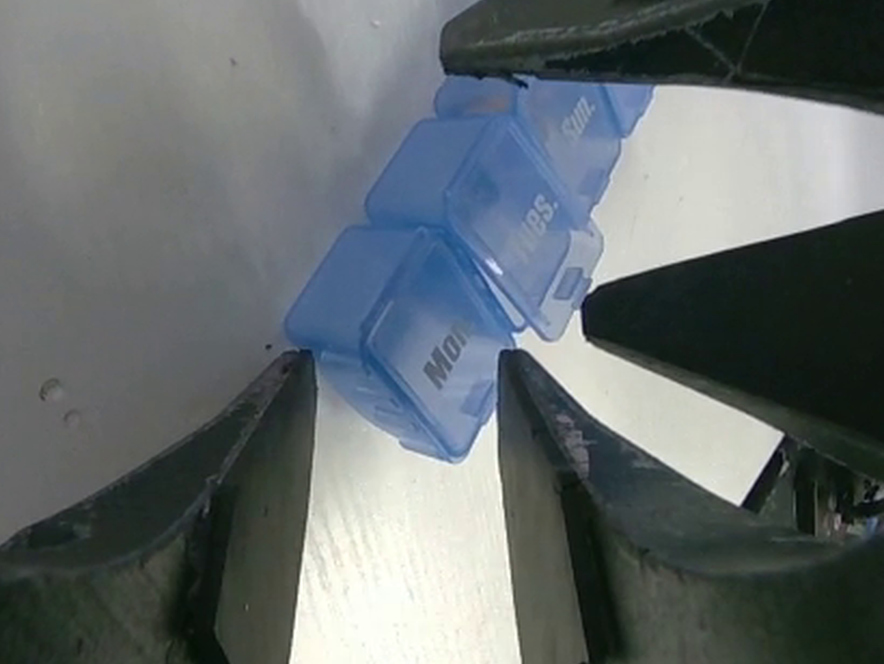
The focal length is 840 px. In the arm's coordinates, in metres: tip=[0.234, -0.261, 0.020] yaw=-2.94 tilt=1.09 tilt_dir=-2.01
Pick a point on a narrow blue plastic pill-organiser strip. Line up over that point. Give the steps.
Narrow blue plastic pill-organiser strip: pixel (479, 249)
Where the gripper would land: (400, 365)
Offset right in the picture ≈ 0.008 m
Offset up in the picture ≈ 0.021 m
Picture right, in the arm's axes = (cos(yaw), sin(yaw)) = (cos(-2.94), sin(-2.94)) = (-0.980, -0.200)
Picture up, in the arm's axes = (-sin(yaw), cos(yaw)) = (0.200, -0.980)
Move = offset right × picture right + offset up × picture up = 0.008 × (-0.980, -0.200) + 0.021 × (0.200, -0.980) = (-0.004, -0.022) m
Goal = tip + move = (0.234, -0.261) + (-0.004, -0.022) = (0.230, -0.283) m
Distance to move = √((-0.004)² + (-0.022)²) = 0.022 m
Lined up to begin with (within 0.02 m)? 0.022 ≥ 0.02, so no
